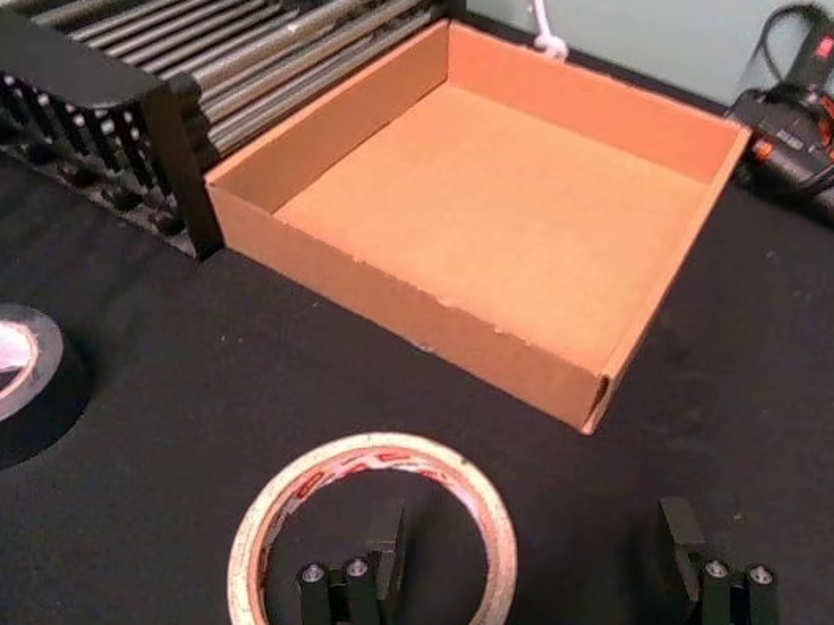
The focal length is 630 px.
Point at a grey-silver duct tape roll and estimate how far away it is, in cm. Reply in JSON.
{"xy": [43, 377], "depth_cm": 21.8}
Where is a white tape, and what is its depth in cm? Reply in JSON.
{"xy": [371, 451], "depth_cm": 23.2}
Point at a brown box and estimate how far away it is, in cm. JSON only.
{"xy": [497, 201], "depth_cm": 33.6}
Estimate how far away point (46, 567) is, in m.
0.202
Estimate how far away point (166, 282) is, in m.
0.283
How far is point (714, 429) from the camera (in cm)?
25.7
